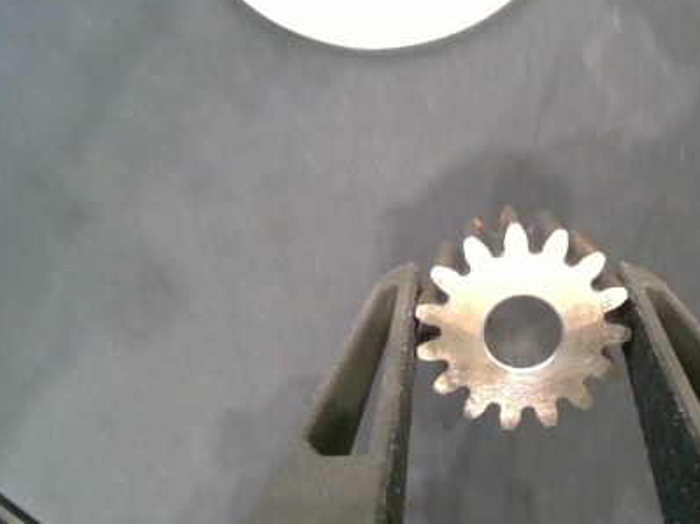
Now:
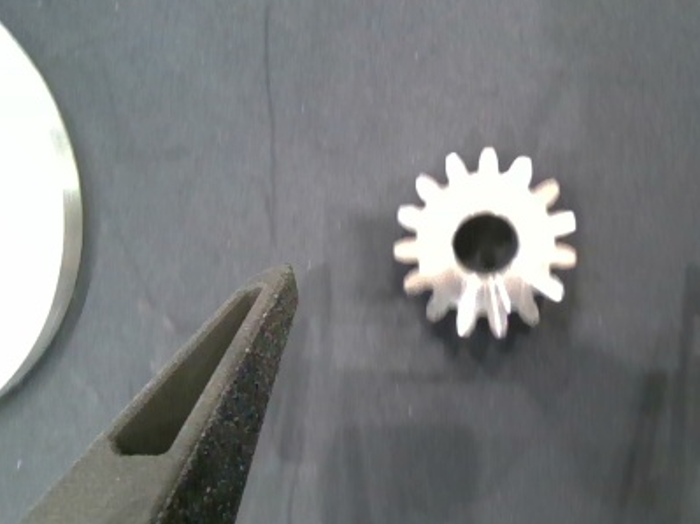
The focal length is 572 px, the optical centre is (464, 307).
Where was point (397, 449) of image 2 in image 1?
out of view
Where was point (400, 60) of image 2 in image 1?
out of view
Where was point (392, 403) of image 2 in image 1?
out of view
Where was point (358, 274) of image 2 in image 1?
out of view
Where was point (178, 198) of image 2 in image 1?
out of view
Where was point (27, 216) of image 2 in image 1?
out of view
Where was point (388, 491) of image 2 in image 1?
out of view
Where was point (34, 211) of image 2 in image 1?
out of view
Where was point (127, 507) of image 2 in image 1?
on the gripper
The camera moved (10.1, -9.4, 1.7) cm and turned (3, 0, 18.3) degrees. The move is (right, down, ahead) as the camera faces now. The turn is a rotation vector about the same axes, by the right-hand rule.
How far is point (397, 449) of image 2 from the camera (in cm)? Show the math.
In image 1: out of view, so can't triangulate
Estimated depth ≈ 16.6 cm
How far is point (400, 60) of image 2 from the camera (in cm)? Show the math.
In image 1: out of view, so can't triangulate
Estimated depth ≈ 14.9 cm
